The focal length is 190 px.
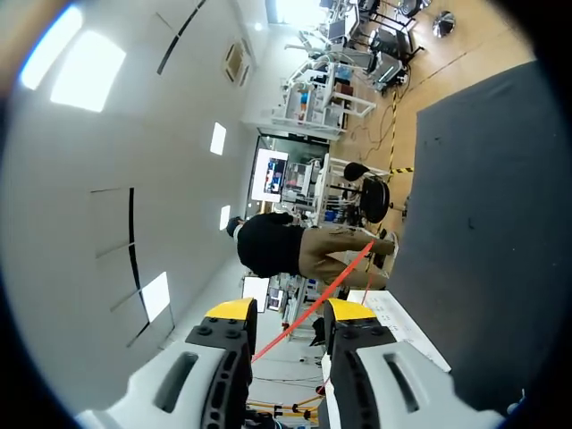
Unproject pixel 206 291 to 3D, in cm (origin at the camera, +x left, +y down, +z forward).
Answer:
(191.5, 166.2, 377.4)

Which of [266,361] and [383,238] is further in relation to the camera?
[266,361]

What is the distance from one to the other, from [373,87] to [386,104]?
373mm

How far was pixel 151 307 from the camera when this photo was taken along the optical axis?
185.4 centimetres

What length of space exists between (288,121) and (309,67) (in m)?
2.32

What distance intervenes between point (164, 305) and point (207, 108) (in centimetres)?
320.0

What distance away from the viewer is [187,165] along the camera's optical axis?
2.46 m

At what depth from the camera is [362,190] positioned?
95.49 inches

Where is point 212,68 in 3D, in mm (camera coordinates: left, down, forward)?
(1255, -2406, 2093)

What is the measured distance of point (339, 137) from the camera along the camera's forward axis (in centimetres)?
434.5

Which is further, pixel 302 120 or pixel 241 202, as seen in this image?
pixel 241 202

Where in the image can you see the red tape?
[335, 281]

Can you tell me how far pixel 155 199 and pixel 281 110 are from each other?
344.0 centimetres

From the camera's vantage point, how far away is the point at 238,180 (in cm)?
510.0

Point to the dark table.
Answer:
(482, 223)

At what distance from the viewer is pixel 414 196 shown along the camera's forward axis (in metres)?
0.37

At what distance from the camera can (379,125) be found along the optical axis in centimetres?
213.8

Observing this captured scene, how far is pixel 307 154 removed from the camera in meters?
5.77

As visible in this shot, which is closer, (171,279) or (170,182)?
(170,182)
